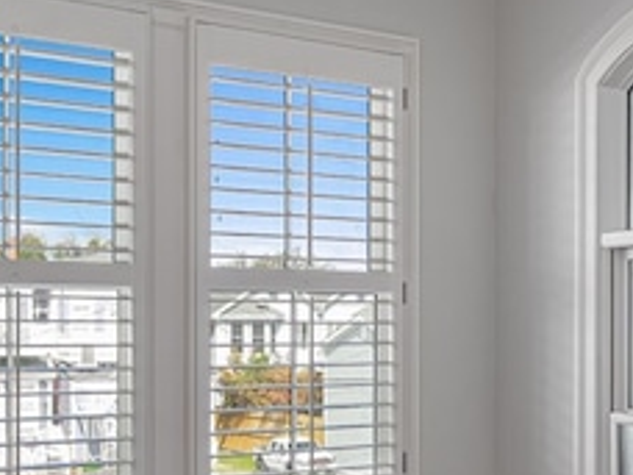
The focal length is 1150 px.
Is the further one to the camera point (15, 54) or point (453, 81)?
point (453, 81)

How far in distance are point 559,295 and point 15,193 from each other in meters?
1.80

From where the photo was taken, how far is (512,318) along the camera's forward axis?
4212 millimetres

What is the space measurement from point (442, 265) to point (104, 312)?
1.26 m

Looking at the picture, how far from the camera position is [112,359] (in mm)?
3626

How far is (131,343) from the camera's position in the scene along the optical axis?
3.65 m

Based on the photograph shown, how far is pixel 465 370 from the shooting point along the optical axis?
422 cm

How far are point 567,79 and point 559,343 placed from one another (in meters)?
0.92

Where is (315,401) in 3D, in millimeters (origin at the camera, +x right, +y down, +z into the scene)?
(-2, 559, 3936)

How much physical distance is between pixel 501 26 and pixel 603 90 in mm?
666

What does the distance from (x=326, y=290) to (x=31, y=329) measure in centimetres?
98

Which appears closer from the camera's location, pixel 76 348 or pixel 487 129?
pixel 76 348

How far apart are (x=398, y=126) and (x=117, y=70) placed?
1.00 meters

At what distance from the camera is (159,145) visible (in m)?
3.75

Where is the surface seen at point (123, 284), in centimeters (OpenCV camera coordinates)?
(-58, 15, 366)

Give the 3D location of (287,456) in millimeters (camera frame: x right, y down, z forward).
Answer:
(-95, 734, 3861)

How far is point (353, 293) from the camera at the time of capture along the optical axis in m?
4.03

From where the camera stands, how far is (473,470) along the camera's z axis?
4205 mm

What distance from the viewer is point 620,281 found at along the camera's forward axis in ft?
12.4

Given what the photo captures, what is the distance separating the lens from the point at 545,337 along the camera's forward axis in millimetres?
4026
